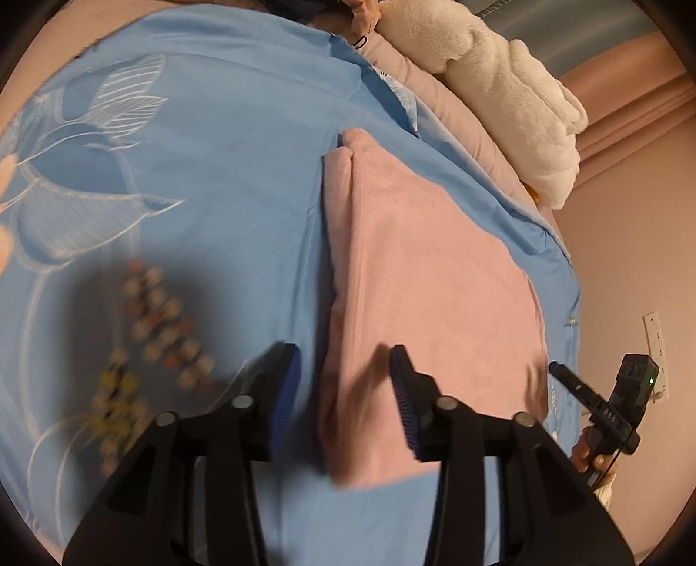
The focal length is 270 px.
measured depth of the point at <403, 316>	6.1 inches
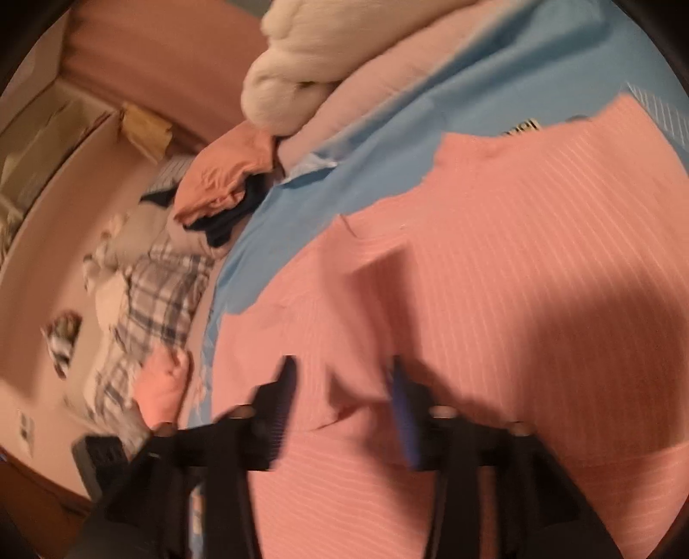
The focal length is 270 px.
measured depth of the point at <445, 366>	4.3 inches
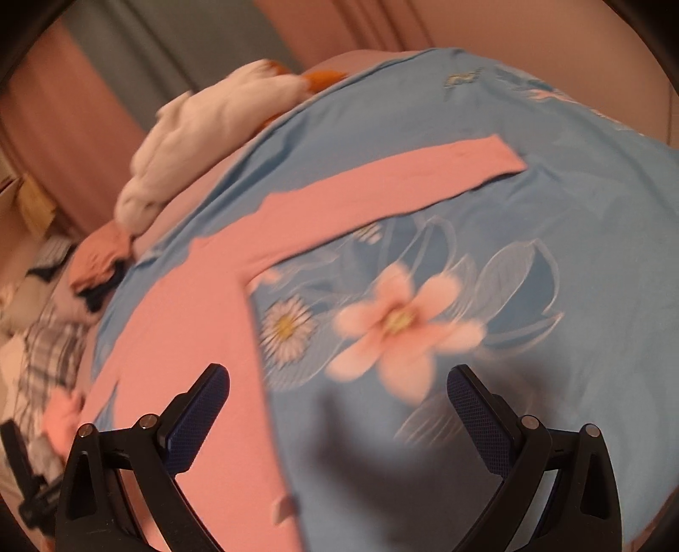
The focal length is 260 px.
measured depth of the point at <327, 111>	17.2 inches
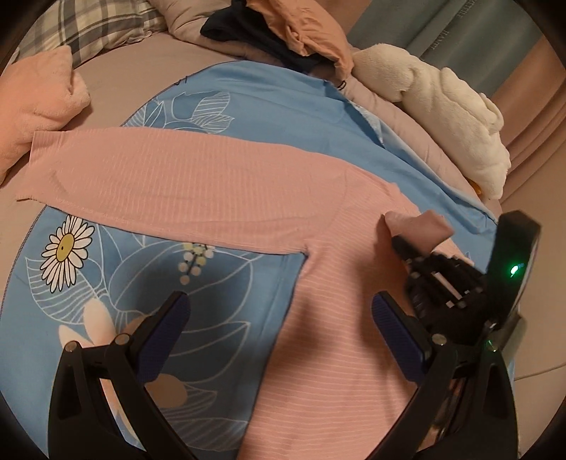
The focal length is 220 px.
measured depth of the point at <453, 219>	15.4 inches
